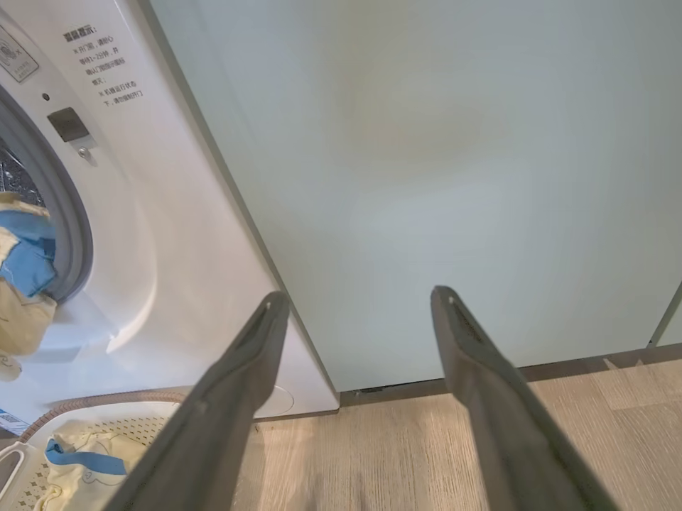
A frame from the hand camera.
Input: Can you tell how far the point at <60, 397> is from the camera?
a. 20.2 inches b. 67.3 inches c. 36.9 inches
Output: a
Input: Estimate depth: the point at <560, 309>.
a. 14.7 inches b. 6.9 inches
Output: a
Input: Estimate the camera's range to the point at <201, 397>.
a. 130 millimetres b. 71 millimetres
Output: b
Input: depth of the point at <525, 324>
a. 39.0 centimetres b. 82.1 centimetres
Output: a
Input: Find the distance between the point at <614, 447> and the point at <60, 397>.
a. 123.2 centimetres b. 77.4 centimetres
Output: b
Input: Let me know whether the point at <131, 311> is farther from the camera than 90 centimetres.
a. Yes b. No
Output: b
